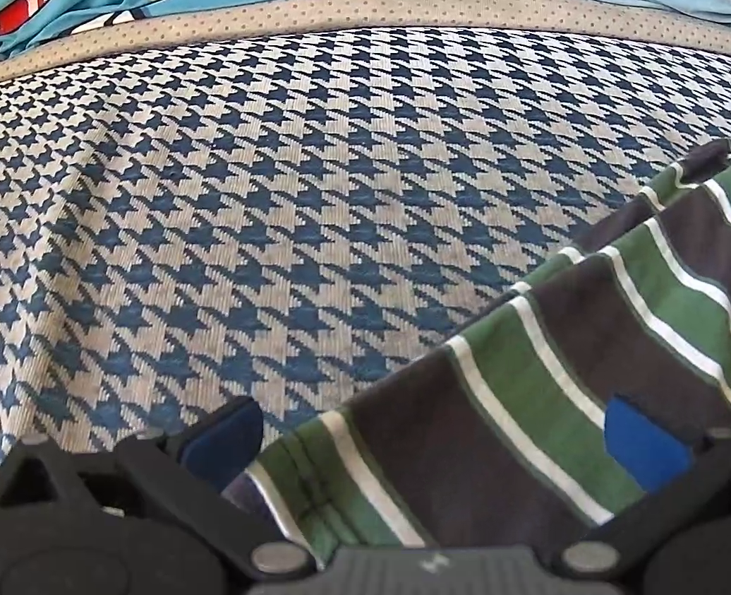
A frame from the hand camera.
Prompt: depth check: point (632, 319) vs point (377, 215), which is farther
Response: point (377, 215)

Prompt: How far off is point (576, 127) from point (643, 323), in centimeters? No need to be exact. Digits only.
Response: 14

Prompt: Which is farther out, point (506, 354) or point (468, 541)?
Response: point (506, 354)

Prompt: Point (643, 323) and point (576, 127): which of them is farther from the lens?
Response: point (576, 127)

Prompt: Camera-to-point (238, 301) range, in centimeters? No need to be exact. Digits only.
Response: 21

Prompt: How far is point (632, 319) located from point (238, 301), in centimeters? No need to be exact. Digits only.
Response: 16

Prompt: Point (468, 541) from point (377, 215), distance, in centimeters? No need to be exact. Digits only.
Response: 15

